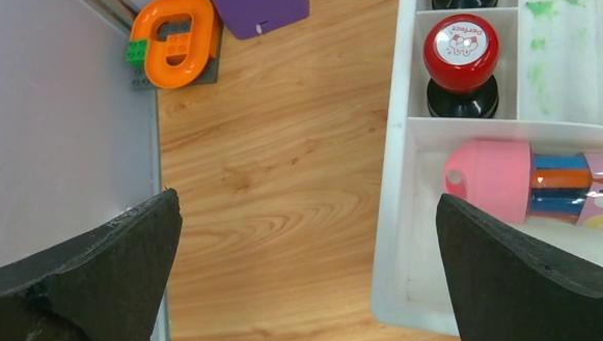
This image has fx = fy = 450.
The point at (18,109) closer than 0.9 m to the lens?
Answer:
Yep
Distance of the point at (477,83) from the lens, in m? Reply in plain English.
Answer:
Relative to the camera, the point at (477,83) sits at a depth of 0.219 m.
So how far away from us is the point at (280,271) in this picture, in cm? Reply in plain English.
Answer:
The point at (280,271) is at a depth of 49.8 cm.
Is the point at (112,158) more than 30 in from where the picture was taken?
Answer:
Nope
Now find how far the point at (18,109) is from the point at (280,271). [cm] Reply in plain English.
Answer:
Taking depth into account, the point at (280,271) and the point at (18,109) are 31.5 cm apart.
